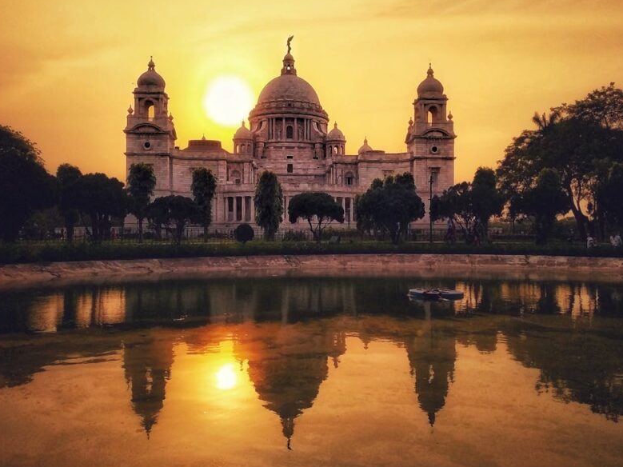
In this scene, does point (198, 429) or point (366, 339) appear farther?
point (366, 339)

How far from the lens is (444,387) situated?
13.5m

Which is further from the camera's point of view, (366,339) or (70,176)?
(70,176)

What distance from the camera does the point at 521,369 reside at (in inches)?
583

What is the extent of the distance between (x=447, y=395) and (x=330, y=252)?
35850 mm

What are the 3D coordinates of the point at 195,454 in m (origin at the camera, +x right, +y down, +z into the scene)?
(-1.96, 3.74, 9.75)

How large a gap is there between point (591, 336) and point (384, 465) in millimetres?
12804

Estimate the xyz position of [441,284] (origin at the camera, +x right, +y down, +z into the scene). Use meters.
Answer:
(8.22, 3.20, 35.69)

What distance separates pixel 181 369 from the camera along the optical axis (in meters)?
15.2

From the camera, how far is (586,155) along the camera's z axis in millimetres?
62133

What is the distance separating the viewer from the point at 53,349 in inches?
703

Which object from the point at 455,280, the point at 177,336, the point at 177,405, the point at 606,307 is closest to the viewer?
the point at 177,405

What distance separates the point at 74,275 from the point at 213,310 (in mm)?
19743

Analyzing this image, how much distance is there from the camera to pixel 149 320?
22723mm

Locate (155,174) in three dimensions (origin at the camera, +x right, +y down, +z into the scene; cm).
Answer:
(-2156, -815, 7904)

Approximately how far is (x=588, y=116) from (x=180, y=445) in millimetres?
66543

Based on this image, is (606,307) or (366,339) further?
(606,307)

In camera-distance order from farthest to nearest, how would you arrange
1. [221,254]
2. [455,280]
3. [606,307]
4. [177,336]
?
[221,254] > [455,280] > [606,307] > [177,336]

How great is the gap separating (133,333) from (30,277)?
22.7 meters

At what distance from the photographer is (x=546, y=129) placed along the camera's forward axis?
231 ft

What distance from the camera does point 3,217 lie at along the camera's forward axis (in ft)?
161

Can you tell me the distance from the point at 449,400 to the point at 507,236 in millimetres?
55981

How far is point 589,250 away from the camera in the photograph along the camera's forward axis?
46513mm
